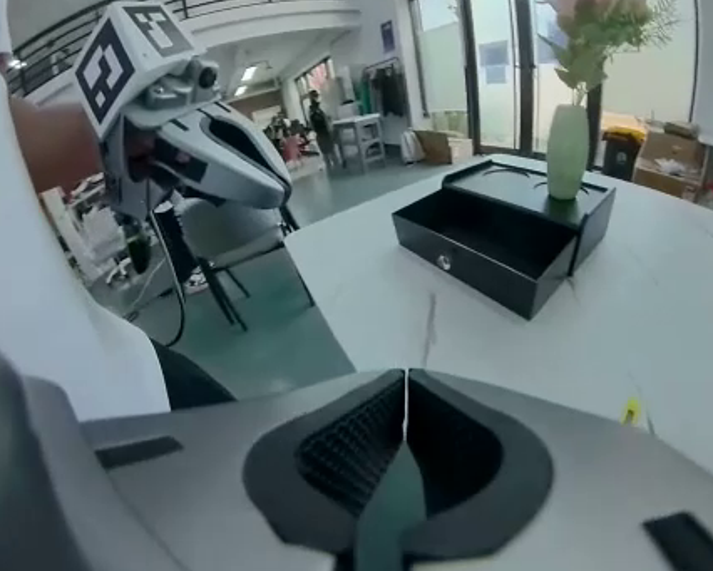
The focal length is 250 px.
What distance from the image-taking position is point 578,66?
14.2 cm

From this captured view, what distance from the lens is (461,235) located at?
1.194 feet

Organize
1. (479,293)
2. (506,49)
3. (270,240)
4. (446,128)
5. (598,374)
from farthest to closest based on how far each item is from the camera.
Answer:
(446,128), (506,49), (270,240), (479,293), (598,374)

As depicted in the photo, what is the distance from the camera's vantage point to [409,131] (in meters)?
3.161

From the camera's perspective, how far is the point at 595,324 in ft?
0.625

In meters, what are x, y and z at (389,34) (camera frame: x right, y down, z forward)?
(0.287, -3.587, 2.587)

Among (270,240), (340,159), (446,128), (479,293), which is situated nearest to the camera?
(479,293)

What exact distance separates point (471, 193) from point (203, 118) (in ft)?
1.124

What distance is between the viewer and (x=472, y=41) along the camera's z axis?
6.697 feet

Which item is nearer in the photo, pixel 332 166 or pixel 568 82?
pixel 568 82

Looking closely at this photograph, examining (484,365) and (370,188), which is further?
(370,188)

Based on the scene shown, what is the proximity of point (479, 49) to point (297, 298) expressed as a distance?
349.9 centimetres

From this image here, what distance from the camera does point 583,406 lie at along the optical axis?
0.148 metres

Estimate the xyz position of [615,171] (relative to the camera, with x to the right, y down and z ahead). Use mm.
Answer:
(2295, -972, 1384)

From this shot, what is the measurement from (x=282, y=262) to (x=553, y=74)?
10.874 feet

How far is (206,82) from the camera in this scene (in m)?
0.157

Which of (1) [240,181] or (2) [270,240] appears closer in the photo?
(1) [240,181]

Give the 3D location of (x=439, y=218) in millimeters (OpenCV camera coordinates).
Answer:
(142, -116, 410)

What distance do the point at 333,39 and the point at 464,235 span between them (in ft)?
17.887

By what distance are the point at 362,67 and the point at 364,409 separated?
15.795 feet

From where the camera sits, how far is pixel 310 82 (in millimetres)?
4153

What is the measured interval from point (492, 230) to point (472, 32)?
3.619m

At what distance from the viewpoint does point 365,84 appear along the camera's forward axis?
336.9 centimetres
